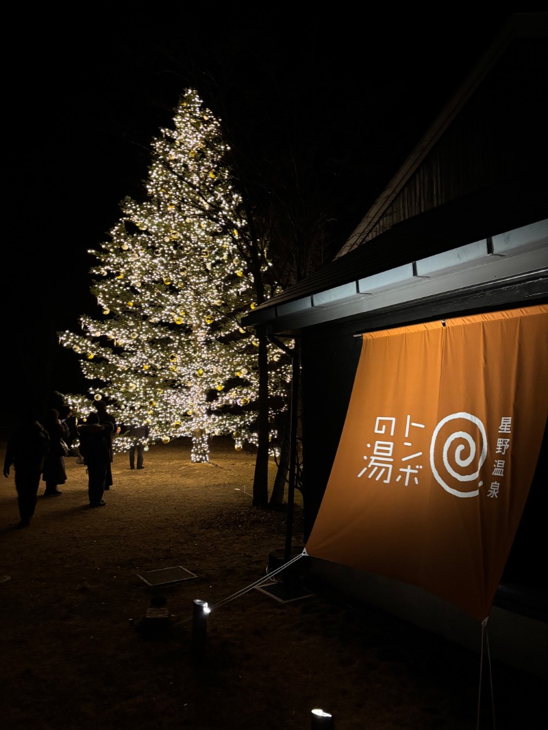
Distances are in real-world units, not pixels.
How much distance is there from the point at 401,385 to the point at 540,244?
5.17 feet

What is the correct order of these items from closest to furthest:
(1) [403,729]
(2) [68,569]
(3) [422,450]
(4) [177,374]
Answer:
(1) [403,729] → (3) [422,450] → (2) [68,569] → (4) [177,374]

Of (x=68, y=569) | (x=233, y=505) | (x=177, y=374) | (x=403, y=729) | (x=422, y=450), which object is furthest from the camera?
(x=177, y=374)

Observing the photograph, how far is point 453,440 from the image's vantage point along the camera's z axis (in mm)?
3707

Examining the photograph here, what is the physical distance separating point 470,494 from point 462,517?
0.58 ft

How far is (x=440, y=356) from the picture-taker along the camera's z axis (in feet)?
13.0

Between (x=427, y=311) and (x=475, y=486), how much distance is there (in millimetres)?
1827

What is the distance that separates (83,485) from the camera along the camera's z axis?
40.2ft

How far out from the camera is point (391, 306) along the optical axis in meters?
4.91

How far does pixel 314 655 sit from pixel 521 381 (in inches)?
116

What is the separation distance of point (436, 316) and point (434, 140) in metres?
4.25

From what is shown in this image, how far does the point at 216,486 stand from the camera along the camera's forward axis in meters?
11.9

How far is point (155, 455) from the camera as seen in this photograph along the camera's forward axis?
56.6 feet

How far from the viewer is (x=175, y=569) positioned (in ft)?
21.0

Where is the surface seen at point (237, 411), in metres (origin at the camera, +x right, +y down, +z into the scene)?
(-1.81, 2.31, 23.47)

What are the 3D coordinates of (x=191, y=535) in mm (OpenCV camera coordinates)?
(-1380, 2857, 7957)

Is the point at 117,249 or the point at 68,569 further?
the point at 117,249

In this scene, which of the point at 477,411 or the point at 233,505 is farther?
the point at 233,505

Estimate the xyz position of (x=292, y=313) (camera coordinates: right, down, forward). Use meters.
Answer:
(0.22, -0.60, 5.56)

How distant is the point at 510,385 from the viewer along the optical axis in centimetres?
337

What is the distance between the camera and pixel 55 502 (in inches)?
404

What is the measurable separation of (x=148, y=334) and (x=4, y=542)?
7.29m

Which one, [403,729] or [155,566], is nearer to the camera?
[403,729]
